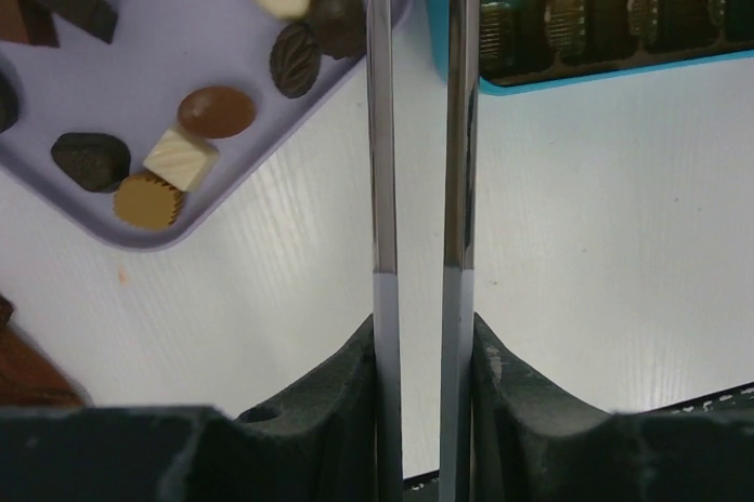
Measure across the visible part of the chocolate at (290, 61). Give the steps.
Actual span: about 2.4 cm
Opposite edges: (270, 61), (320, 61)
Span in pixels = 320 - 270 = 50 px
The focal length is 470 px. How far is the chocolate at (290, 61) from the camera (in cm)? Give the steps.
Depth = focal length * actual span / span in pixels = 470 * 2.4 / 50 = 22.6 cm
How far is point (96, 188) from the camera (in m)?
0.229
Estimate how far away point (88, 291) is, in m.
0.263
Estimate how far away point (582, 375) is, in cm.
34.8
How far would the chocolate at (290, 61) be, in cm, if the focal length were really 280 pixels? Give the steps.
Depth = focal length * actual span / span in pixels = 280 * 2.4 / 50 = 13.4 cm
